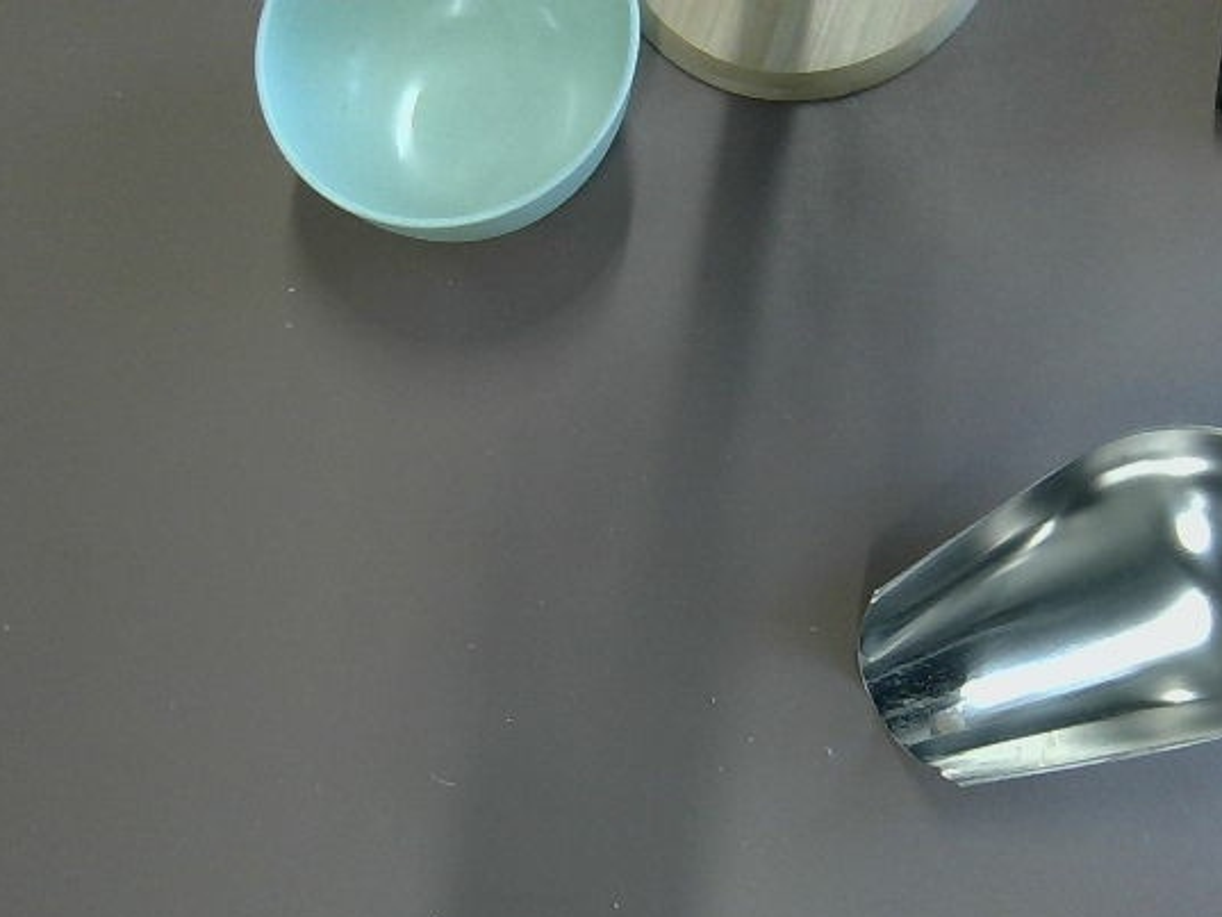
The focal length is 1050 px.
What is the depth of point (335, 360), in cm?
41.1
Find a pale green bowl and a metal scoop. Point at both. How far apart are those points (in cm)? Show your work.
Pale green bowl: at (447, 103), depth ≈ 41.0 cm
Metal scoop: at (1100, 604), depth ≈ 33.3 cm
Difference in the image plane ≈ 29.0 cm
Depth difference = 41.0 - 33.3 = 7.7 cm
Distance = √(difference in the image plane² + depth difference²) = √(29.0² + 7.7²) = 30.0 cm
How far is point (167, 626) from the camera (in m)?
0.40
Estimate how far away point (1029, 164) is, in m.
0.39
